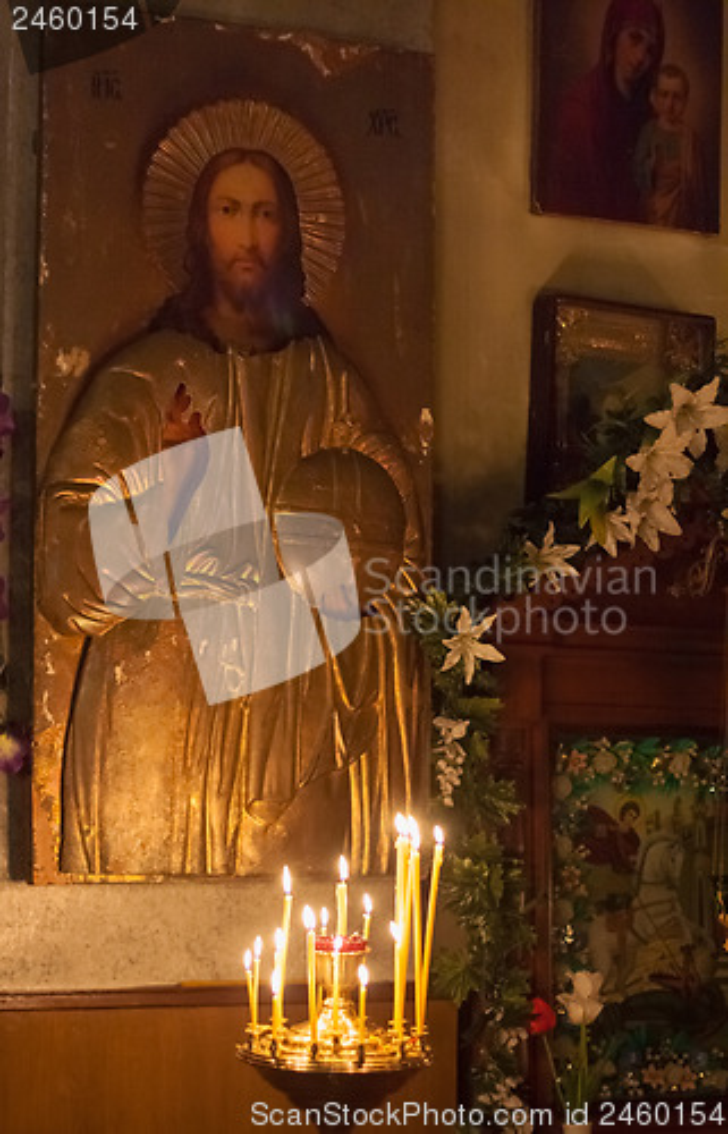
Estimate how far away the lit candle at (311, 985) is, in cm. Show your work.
Opposite edges: (309, 906), (312, 1047)
Physical size: about 27.1 cm
Apparent size = sqrt((312 - 309)^2 + (1047 - 906)^2) = 141 px
Focal length: about 2050 px
Depth = focal length * physical size / apparent size = 2050 * 27.1 / 141 = 394.0 cm
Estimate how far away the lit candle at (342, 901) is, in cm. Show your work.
Opposite edges: (342, 855), (340, 936)
Physical size: about 16.6 cm
Apparent size = sqrt((342 - 340)^2 + (936 - 855)^2) = 81 px
Depth = focal length * physical size / apparent size = 2050 * 16.6 / 81 = 420.1 cm
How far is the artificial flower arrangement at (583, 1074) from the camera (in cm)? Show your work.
Opposite edges: (573, 972), (566, 1133)
Physical size: about 39.0 cm
Apparent size = sqrt((573 - 566)^2 + (1133 - 972)^2) = 161 px
Depth = focal length * physical size / apparent size = 2050 * 39.0 / 161 = 496.6 cm
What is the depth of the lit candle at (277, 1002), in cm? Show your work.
Opposite edges: (276, 966), (277, 1036)
Physical size: about 13.6 cm
Apparent size = sqrt((277 - 276)^2 + (1036 - 966)^2) = 70 px
Depth = focal length * physical size / apparent size = 2050 * 13.6 / 70 = 398.3 cm
